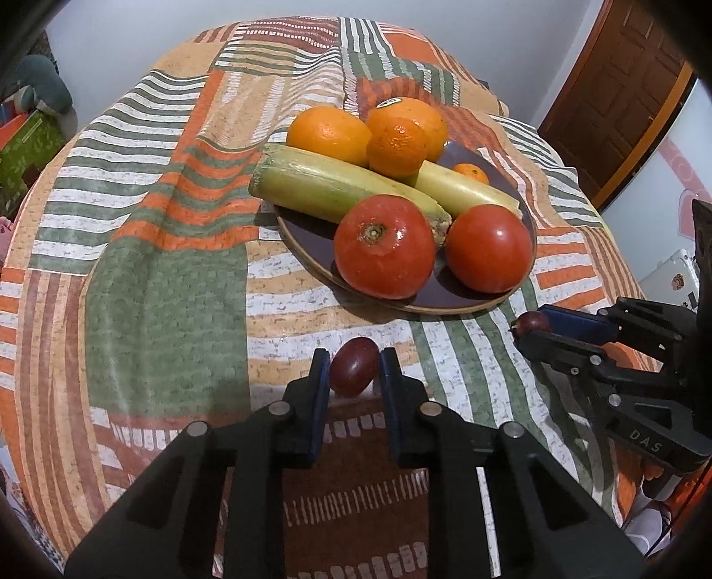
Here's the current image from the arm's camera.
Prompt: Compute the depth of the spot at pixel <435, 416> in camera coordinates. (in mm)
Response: 74 millimetres.

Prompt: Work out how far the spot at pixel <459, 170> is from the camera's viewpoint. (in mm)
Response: Roughly 183 millimetres from the viewpoint.

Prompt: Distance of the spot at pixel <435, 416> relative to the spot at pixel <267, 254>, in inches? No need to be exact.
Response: Looks like 5 inches.

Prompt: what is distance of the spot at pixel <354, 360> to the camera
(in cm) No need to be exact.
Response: I'd say 11 centimetres.

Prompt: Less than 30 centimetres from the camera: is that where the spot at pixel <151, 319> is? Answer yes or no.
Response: yes

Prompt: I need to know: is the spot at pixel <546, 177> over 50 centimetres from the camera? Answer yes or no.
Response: no

